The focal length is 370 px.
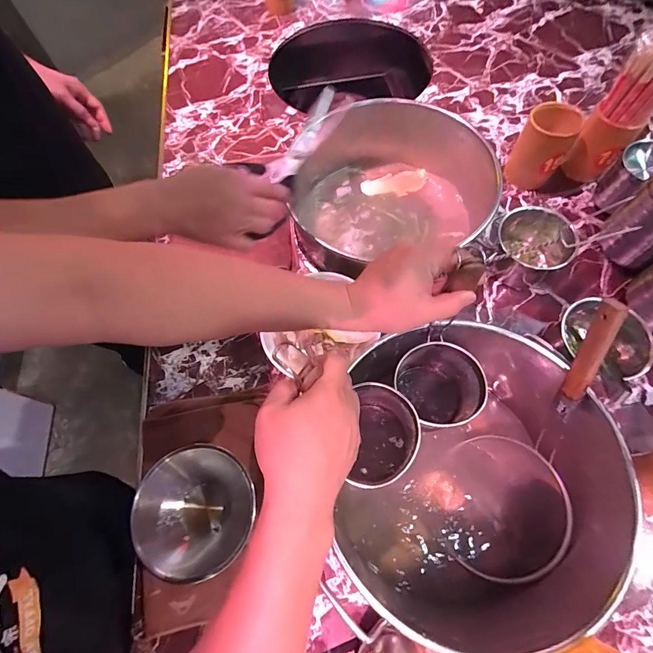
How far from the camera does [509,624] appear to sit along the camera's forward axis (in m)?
0.458

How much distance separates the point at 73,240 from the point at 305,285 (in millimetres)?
186

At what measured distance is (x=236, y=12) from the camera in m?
1.021

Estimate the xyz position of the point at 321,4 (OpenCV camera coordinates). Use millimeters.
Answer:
(-14, -899, 1024)

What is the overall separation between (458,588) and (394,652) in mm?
164

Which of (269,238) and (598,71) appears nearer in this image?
(269,238)

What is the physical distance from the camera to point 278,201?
46.4 cm

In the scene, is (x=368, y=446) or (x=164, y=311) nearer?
(x=164, y=311)

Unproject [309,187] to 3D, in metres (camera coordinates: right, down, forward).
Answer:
(-0.038, -0.305, 0.806)

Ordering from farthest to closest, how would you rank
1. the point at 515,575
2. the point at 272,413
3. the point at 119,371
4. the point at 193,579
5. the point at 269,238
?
1. the point at 119,371
2. the point at 269,238
3. the point at 515,575
4. the point at 193,579
5. the point at 272,413

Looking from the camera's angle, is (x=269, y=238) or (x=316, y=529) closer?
(x=316, y=529)

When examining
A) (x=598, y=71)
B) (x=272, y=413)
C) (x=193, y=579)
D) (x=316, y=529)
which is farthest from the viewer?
(x=598, y=71)

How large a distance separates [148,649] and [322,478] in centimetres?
39.9

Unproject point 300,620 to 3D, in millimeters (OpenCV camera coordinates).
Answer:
(-18, 199, 247)

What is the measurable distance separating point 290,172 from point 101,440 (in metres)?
1.359

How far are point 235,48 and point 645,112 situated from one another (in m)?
0.910

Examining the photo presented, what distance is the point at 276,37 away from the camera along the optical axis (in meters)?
0.972

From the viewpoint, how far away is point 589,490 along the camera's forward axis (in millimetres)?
479

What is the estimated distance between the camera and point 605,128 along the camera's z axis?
659mm

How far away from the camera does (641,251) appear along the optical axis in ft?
1.944

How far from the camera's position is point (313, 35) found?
1.004 meters

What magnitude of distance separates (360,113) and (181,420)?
63.1cm

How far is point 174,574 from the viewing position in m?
0.426
